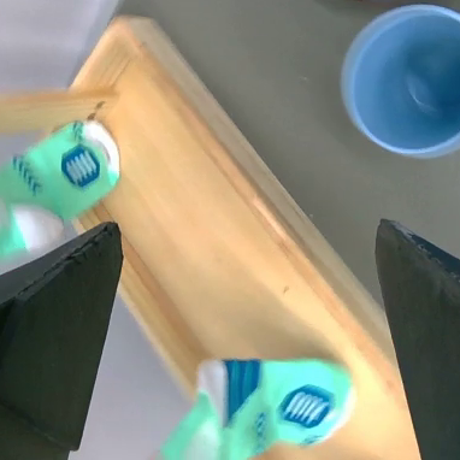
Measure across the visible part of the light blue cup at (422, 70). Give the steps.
Real size ~ 9.0 cm
Edge pixels: (422, 5), (422, 157)
Apparent size = 157 - 5 = 152 px
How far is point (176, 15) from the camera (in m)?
0.513
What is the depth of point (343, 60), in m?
0.430
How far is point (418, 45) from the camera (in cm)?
37.8
